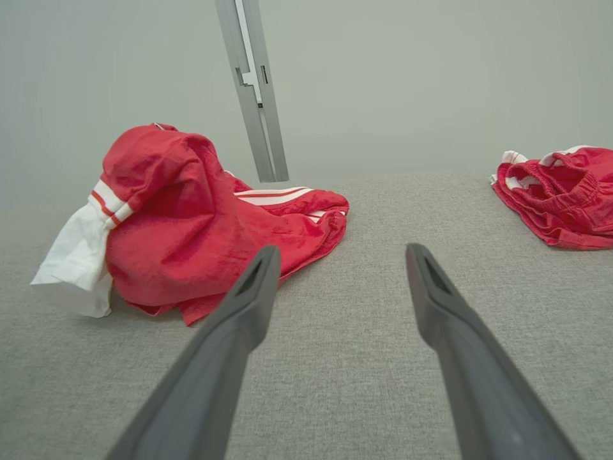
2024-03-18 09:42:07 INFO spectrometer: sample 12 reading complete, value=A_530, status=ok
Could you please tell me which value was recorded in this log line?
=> The recorded value is A_530.
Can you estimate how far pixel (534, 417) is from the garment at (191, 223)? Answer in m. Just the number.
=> 0.221
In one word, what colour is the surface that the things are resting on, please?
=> Grey
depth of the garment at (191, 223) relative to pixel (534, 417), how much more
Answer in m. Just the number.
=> 0.180
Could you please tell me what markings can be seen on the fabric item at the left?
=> It has white stripes on red fabric.
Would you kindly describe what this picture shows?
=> Two crumpled red and white pieces of clothing lie on a grey surface in front of a pale wall, with two dark gripper fingers in the foreground.
